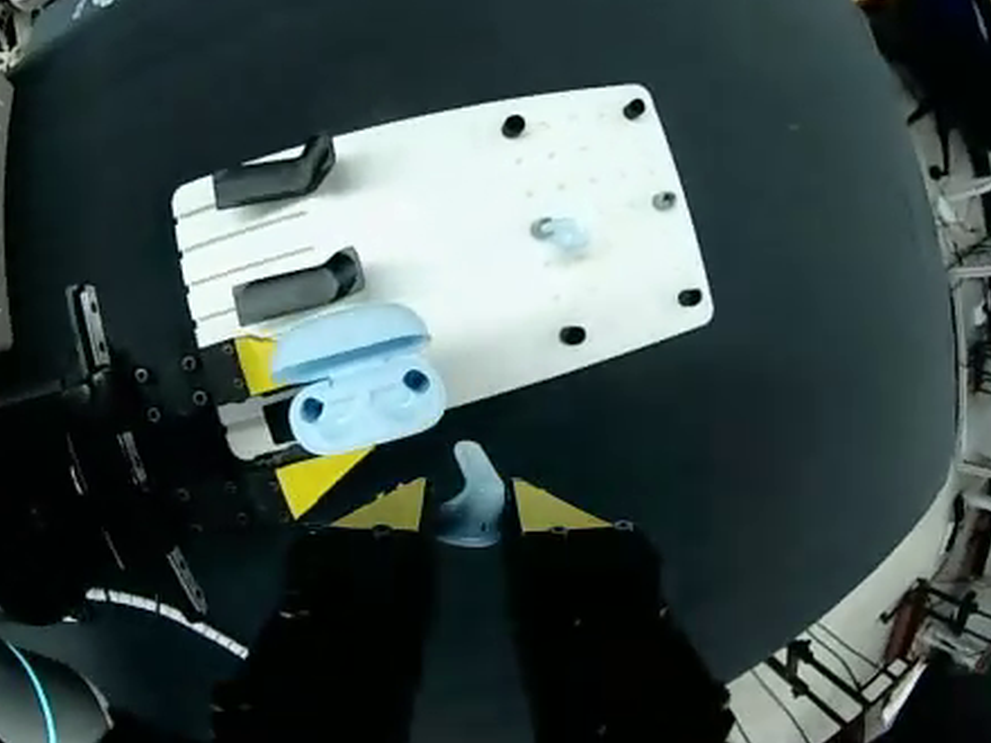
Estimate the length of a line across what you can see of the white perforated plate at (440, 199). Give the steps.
Real span: about 15.8 cm
Opposite edges: (405, 122), (474, 399)
Span in the image = sqrt((474 - 405)^2 + (399 - 122)^2) = 285 px
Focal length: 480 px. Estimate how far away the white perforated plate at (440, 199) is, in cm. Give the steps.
Depth = focal length * real span / span in the image = 480 * 15.8 / 285 = 26.6 cm
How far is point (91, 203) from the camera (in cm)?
22.9
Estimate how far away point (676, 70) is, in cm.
28.2
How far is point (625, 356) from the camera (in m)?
0.27
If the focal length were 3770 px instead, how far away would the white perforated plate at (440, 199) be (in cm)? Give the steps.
Depth = focal length * real span / span in the image = 3770 * 15.8 / 285 = 209.0 cm
